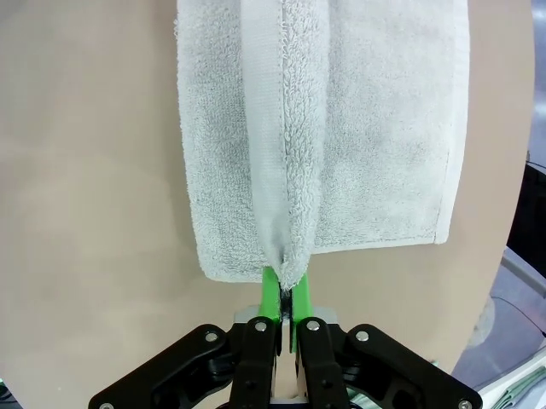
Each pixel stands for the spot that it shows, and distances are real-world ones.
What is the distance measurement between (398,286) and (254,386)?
0.688 ft

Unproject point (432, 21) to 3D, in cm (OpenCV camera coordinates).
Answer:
(11.2, -13.4, 16.9)

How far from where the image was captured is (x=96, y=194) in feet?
0.60

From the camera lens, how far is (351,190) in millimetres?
192

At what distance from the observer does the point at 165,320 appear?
227mm

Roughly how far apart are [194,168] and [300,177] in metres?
0.06

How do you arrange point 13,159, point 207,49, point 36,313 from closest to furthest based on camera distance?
point 207,49 → point 13,159 → point 36,313

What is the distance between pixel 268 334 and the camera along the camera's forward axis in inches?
4.00

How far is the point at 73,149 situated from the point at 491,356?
9.406 feet

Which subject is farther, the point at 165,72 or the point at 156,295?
the point at 156,295

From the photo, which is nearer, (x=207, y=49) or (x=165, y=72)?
(x=207, y=49)

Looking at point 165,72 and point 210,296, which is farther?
point 210,296

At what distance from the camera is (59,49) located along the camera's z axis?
0.14 meters

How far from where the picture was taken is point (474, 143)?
8.58 inches

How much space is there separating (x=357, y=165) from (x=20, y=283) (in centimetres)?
28.3

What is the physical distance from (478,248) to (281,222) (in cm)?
23.9

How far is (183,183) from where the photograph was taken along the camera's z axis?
192 millimetres

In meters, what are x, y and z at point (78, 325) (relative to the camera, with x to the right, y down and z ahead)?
(-0.169, 0.098, 0.217)

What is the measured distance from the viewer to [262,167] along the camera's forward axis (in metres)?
0.13

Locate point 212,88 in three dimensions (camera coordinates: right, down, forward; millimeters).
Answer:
(-31, -62, 144)

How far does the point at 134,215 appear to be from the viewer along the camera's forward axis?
193 millimetres

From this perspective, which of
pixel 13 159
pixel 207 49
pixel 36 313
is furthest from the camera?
pixel 36 313
